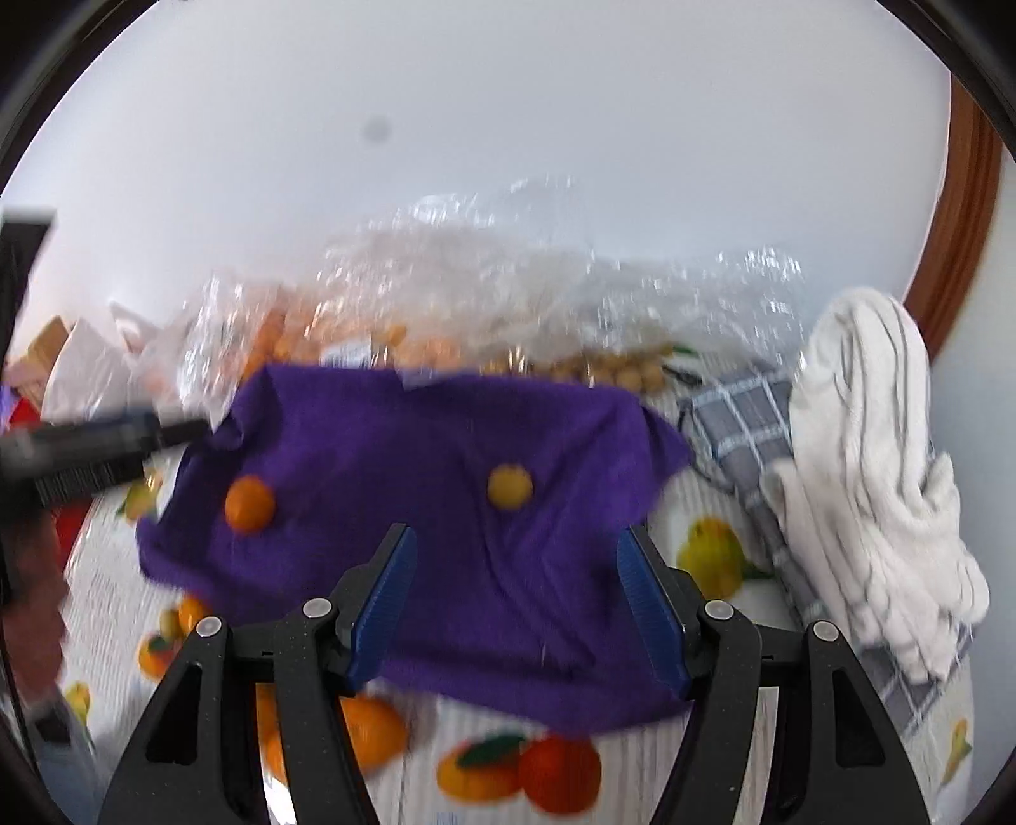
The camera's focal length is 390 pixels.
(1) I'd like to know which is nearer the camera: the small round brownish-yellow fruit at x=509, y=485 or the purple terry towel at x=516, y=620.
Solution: The purple terry towel.
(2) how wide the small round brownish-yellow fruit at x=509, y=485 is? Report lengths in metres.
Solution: 0.028 metres.
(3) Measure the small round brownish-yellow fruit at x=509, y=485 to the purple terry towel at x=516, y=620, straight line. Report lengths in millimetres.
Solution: 80 millimetres.
